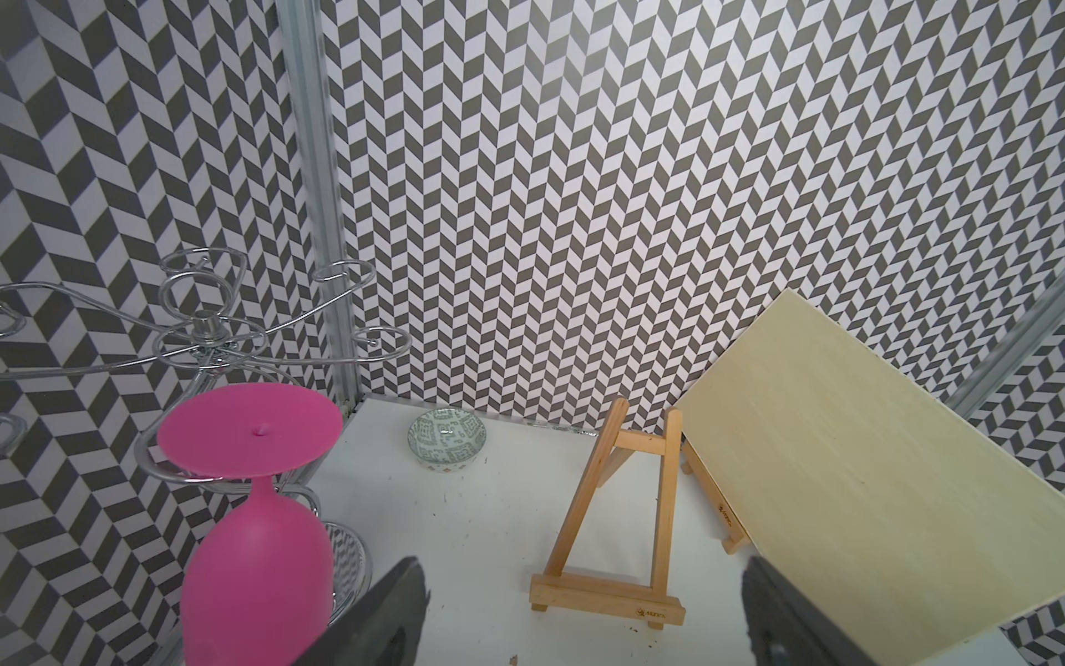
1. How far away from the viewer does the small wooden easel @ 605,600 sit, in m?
About 0.448 m.
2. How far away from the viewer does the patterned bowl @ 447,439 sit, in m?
About 0.647 m.
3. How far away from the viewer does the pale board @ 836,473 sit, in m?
About 0.482 m.
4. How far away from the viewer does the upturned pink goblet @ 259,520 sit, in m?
About 0.238 m.
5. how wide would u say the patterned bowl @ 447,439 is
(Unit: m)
About 0.123 m.
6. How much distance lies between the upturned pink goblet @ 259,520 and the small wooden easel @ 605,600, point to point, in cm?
About 38.0 cm.
